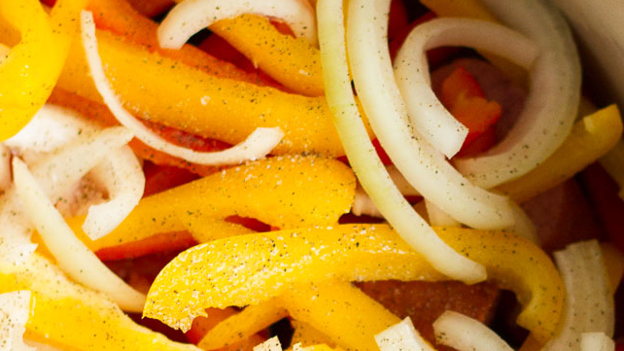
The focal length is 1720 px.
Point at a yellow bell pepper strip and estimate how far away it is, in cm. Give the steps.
Pixel: (346, 264)
Edge pixels: (160, 271), (555, 268)
Apparent size = sqrt((555 - 160)^2 + (271 - 268)^2) = 395 px
Physical size ≈ 7.4 cm
Depth = focal length * physical size / apparent size = 1720 * 7.4 / 395 = 32.2 cm
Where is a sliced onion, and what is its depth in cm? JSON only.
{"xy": [358, 130], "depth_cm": 32.1}
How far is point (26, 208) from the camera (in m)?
0.327
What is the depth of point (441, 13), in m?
0.344
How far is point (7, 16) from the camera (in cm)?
32.7
